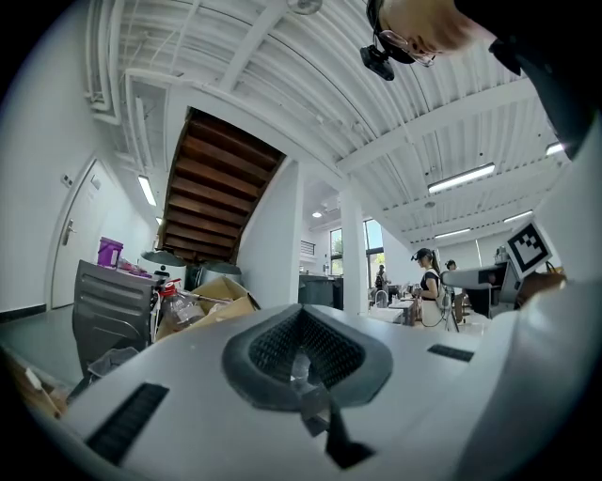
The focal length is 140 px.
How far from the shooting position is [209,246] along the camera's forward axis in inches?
89.84

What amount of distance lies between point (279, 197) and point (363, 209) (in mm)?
1770

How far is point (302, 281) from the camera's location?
55.76 inches

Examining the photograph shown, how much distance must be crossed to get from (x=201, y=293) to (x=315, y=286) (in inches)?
41.59

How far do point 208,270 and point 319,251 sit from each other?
192.85 inches

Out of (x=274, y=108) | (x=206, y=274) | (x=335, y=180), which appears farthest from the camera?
(x=335, y=180)

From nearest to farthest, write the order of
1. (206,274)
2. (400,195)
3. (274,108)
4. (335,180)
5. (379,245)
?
(274,108)
(206,274)
(335,180)
(400,195)
(379,245)

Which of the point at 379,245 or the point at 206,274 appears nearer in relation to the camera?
the point at 206,274

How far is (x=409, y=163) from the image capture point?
5.600 ft

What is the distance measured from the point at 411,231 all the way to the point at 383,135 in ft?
12.88

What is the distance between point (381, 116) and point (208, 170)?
2.15 m

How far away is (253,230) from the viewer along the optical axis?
224.5cm

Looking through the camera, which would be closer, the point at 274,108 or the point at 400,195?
the point at 274,108

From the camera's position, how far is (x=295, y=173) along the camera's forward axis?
162.5cm

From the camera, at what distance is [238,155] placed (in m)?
1.54

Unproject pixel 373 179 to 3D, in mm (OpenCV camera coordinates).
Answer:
(1255, -996, 2153)

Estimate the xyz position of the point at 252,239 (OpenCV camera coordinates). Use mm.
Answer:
(-752, 11, 2193)

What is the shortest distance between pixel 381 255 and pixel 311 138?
5.68 m

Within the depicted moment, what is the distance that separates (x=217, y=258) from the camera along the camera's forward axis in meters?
2.40

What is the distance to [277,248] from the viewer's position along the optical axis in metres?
1.51

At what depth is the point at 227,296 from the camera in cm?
110.4

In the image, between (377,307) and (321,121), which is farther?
(377,307)

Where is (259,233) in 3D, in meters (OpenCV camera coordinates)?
(-0.592, -0.072, 2.016)
